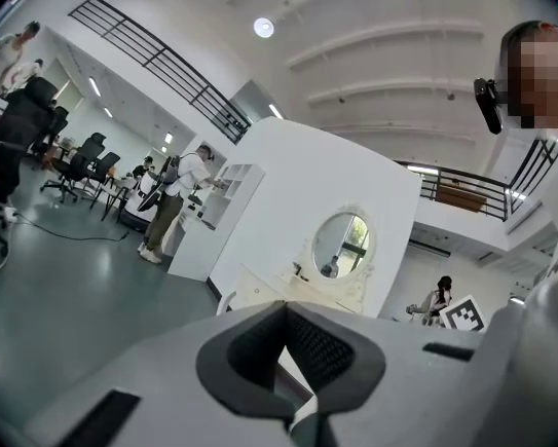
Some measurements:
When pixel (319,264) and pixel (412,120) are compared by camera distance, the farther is pixel (412,120).
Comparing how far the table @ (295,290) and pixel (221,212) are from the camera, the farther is pixel (221,212).
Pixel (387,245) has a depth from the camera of 1.00 m.
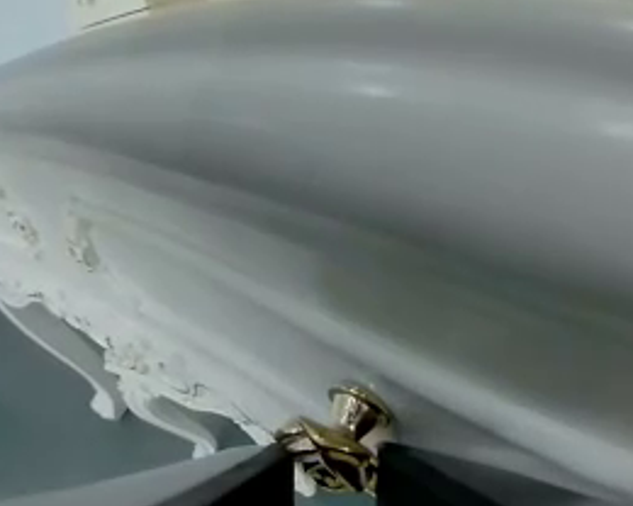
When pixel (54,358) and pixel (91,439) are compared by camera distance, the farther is pixel (54,358).
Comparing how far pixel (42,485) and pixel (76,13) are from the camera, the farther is pixel (42,485).
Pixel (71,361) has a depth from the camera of 0.64 m.
